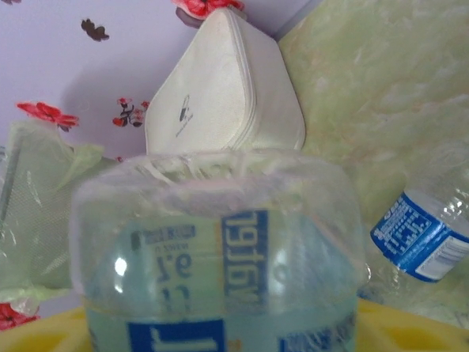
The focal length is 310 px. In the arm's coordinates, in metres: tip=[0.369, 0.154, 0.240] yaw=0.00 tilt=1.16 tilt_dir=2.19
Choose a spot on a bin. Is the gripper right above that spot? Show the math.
Bin: pixel (30, 213)
Where the gripper would land: right of the picture
Error right in the picture ~ -0.349 m
Error up in the picture ~ 0.124 m
Picture right, in the arm's axes = (cos(yaw), sin(yaw)) = (cos(0.00), sin(0.00)) = (1.000, 0.000)
Picture up, in the arm's axes = (-sin(yaw), cos(yaw)) = (0.000, 1.000)
Move = error right * picture right + error up * picture up = -0.349 * (1.000, 0.000) + 0.124 * (0.000, 1.000) = (-0.349, 0.124) m
Goal = tip + move = (0.369, 0.154) + (-0.349, 0.124) = (0.020, 0.278) m
Distance to move = sqrt((-0.349)**2 + 0.124**2) = 0.370 m
Lined up (within 0.02 m)? 0.370 >= 0.02, so no
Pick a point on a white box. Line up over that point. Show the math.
White box: pixel (223, 95)
Where the gripper would land: right of the picture
Error right in the picture ~ -0.152 m
Error up in the picture ~ 0.247 m
Picture right, in the arm's axes = (cos(yaw), sin(yaw)) = (cos(0.00), sin(0.00)) = (1.000, 0.000)
Picture up, in the arm's axes = (-sin(yaw), cos(yaw)) = (0.000, 1.000)
Move = error right * picture right + error up * picture up = -0.152 * (1.000, 0.000) + 0.247 * (0.000, 1.000) = (-0.152, 0.247) m
Goal = tip + move = (0.369, 0.154) + (-0.152, 0.247) = (0.217, 0.401) m
Distance to move = sqrt((-0.152)**2 + 0.247**2) = 0.290 m
Lined up before moving (within 0.02 m)? 0.290 >= 0.02, so no
